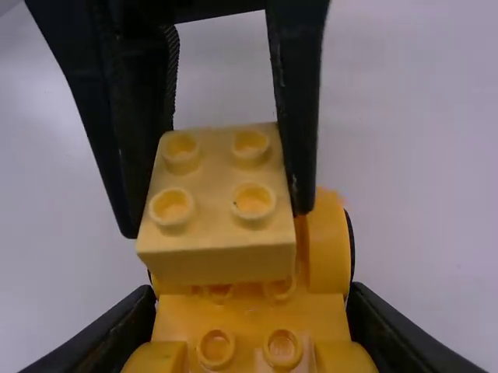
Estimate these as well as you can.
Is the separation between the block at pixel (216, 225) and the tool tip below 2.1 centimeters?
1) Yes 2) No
2)

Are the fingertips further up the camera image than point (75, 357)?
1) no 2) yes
2)

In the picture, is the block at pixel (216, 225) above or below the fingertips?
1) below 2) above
2)

